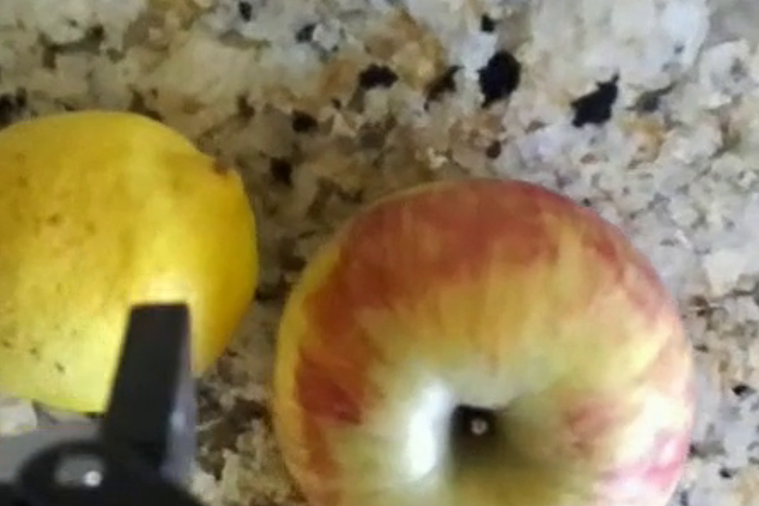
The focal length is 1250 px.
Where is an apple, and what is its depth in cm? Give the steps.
Position in the image: (481, 353)
Edges: (274, 386), (691, 386)
Size in pixels = 691 - 274 = 417 px
Actual size ≈ 7.7 cm
Depth = focal length * actual size / size in pixels = 1250 * 7.7 / 417 = 23.1 cm
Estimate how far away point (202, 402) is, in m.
0.306
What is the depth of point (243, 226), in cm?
25.3
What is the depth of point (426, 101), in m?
0.277
